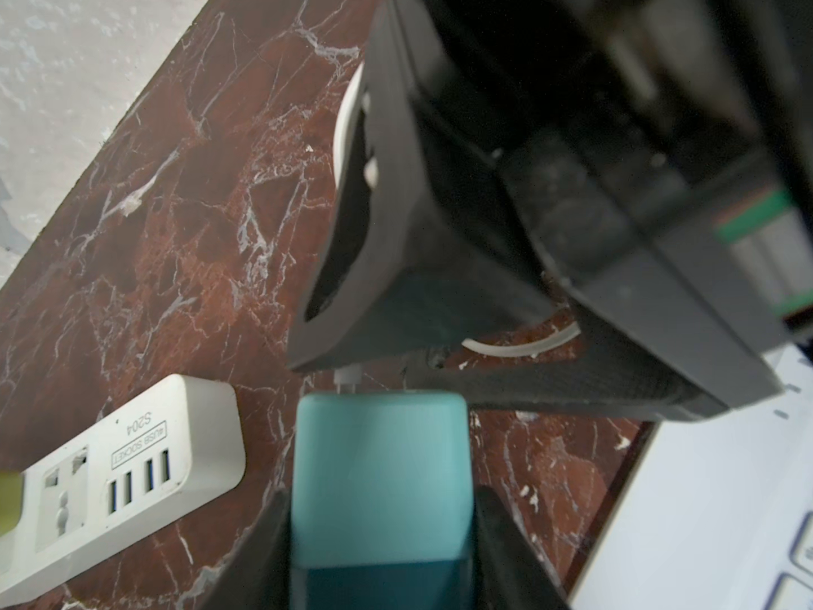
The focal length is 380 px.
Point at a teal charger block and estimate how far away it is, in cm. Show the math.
Location: (382, 506)
Endpoints: (290, 511), (472, 510)
Span in the image = √((472 − 290)² + (511 − 510)²) = 182 px
Real span ≈ 3.8 cm
Distance = focal length × real span ÷ span in the image = 380 × 3.8 ÷ 182 = 7.9 cm
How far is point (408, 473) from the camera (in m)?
0.079
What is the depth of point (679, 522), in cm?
11.0
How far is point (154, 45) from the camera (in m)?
0.386
